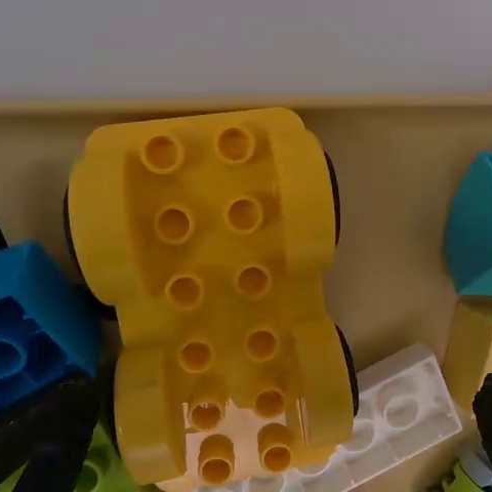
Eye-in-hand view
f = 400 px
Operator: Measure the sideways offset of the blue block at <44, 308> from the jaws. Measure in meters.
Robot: 0.053 meters to the left, approximately.
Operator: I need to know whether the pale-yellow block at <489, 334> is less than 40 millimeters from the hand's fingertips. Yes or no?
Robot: No.
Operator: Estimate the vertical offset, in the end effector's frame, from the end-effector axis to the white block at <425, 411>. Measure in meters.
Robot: Move 0.033 meters down.
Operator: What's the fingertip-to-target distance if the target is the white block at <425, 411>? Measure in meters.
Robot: 0.062 meters.
